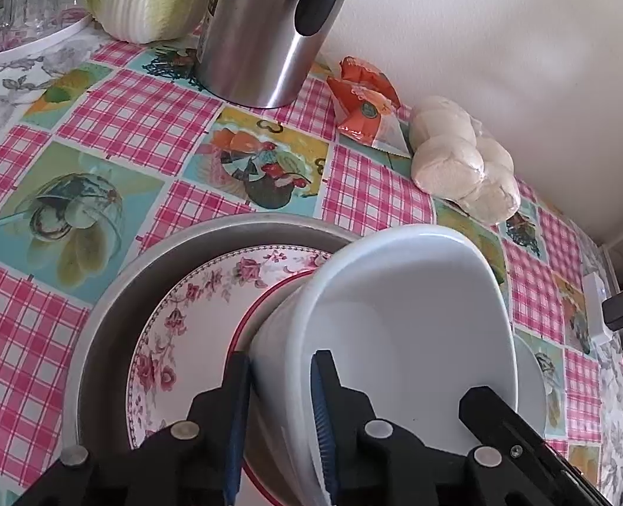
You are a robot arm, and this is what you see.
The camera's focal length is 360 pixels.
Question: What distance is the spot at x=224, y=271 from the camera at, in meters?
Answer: 0.192

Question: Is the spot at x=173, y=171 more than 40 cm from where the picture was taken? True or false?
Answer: False.

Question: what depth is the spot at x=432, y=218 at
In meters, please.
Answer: 0.373

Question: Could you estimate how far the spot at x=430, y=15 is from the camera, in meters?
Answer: 0.406

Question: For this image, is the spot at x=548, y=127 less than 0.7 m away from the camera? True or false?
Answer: True.

